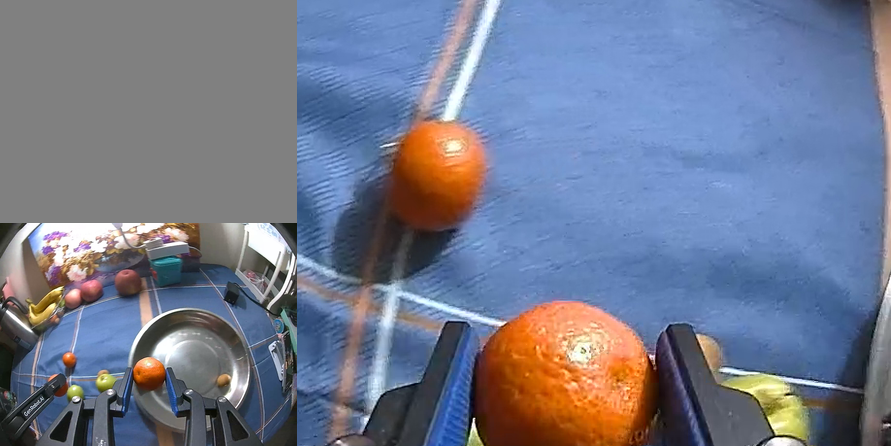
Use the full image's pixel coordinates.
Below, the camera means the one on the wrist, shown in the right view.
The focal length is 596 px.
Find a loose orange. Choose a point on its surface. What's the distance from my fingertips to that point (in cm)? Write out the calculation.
Where the fingertips would meet: pixel (558, 335), depth ≈ 13.1 cm
Loose orange: pixel (437, 175), depth ≈ 18.2 cm
Forward = object depth − fingertip depth = 18.2 − 13.1 = 5.1 cm
Right of the fingertips ≈ -3.8 cm
Down from the fingertips ≈ -3.6 cm
Total distance = √(forward² + right² + down²) = √(5.1² + (-3.8)² + (-3.6)²) = 7.3 cm
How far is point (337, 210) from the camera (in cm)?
20.1
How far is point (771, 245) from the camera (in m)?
0.223
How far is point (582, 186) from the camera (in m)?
0.221
